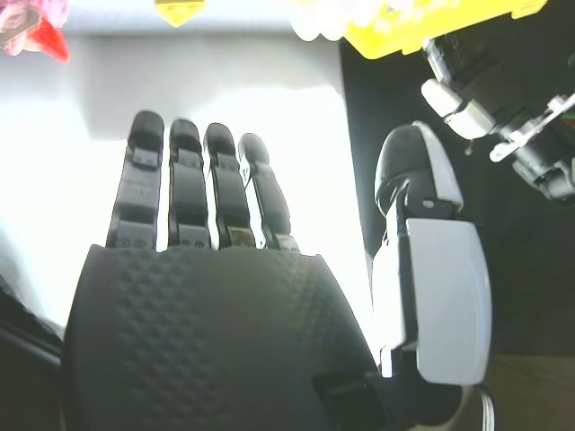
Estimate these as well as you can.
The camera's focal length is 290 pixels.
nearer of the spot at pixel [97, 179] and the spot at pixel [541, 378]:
spot at pixel [97, 179]
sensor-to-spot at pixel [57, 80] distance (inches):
13
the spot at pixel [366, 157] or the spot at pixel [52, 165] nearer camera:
spot at pixel [52, 165]
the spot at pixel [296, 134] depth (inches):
21
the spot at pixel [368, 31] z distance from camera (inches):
16
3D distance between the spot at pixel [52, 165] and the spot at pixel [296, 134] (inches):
15
